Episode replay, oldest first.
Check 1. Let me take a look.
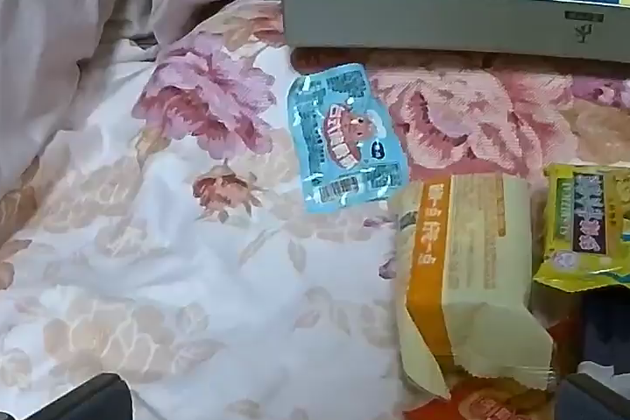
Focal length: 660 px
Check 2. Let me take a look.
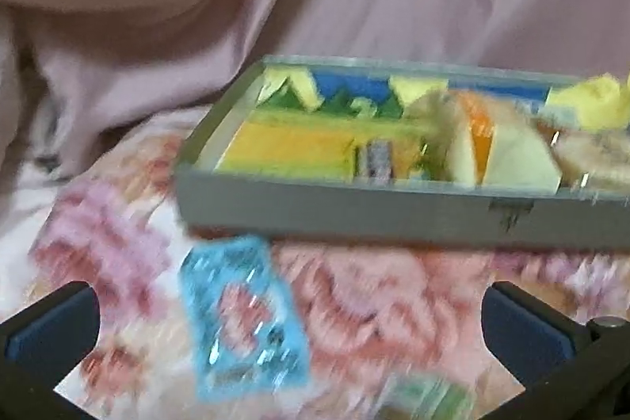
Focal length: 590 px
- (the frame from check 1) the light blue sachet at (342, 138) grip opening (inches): 2.5
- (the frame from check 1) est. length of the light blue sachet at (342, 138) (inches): 3.6
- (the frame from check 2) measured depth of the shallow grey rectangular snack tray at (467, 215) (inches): 11.9
